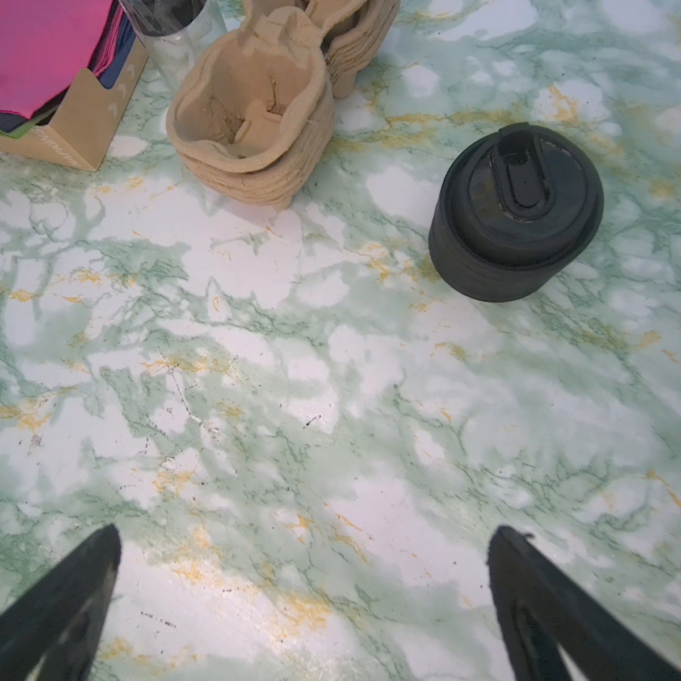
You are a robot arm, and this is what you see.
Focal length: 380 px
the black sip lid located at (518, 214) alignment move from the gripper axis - right 12.4 centimetres; up 4.6 centimetres
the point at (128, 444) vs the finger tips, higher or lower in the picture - higher
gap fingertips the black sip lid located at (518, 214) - 20.4 centimetres
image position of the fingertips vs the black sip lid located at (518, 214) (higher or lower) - lower
